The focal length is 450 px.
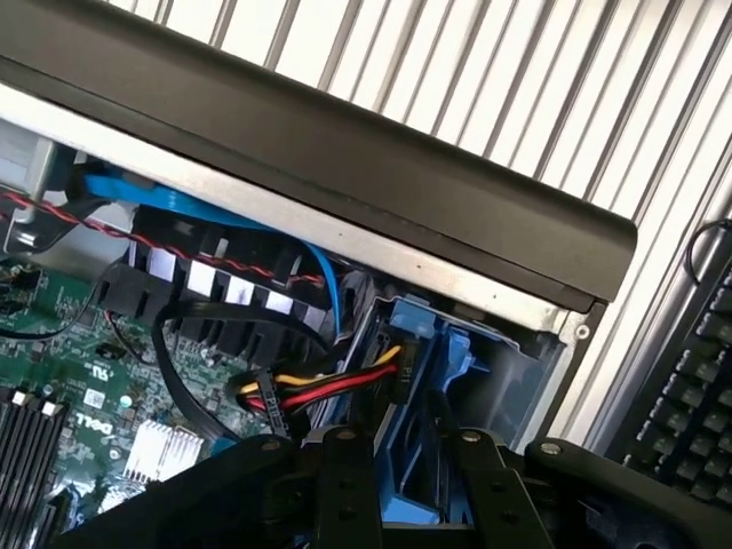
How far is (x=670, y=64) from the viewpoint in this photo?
31.3 centimetres

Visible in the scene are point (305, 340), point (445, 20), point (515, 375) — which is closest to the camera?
point (515, 375)

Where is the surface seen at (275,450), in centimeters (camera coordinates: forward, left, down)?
(10.0, 2.0, 3.8)

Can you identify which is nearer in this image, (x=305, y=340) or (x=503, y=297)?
(x=503, y=297)

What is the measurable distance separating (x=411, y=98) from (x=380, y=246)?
0.202 m

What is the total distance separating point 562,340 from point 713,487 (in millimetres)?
265

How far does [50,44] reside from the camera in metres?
0.142

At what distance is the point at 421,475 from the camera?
20.5 centimetres

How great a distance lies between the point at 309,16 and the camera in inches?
12.06

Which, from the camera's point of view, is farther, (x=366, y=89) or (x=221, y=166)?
(x=366, y=89)

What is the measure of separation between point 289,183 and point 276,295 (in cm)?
8.7

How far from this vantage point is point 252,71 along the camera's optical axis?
0.147 metres

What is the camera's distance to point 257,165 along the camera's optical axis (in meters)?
0.147

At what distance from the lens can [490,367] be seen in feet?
0.697

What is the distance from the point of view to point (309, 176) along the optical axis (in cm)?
14.6

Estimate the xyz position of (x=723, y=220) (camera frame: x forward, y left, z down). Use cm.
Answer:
(31.6, -25.4, -4.2)

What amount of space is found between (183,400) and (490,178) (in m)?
0.125

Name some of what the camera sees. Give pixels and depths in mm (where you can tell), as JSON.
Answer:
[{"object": "blue data cable", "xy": [333, 283]}, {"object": "keyboard", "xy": [686, 390], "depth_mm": 300}, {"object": "disk", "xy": [440, 366], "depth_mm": 206}]
